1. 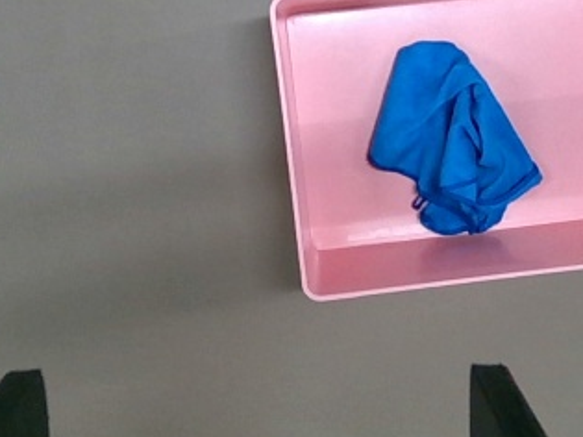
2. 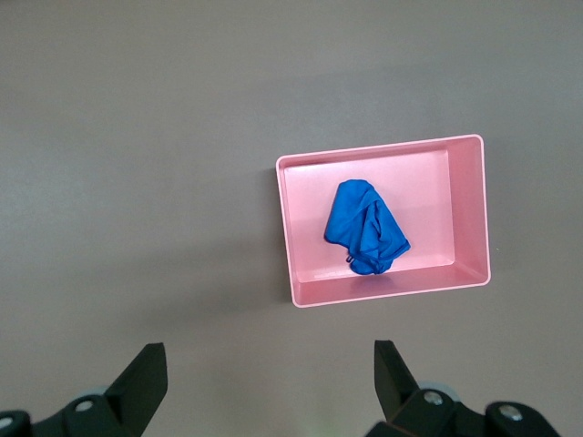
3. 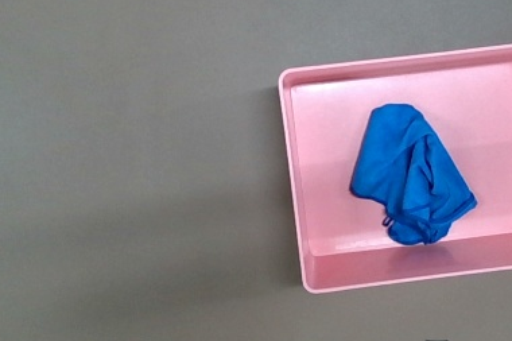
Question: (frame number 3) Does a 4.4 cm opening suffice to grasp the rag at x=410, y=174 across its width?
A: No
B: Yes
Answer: A: No

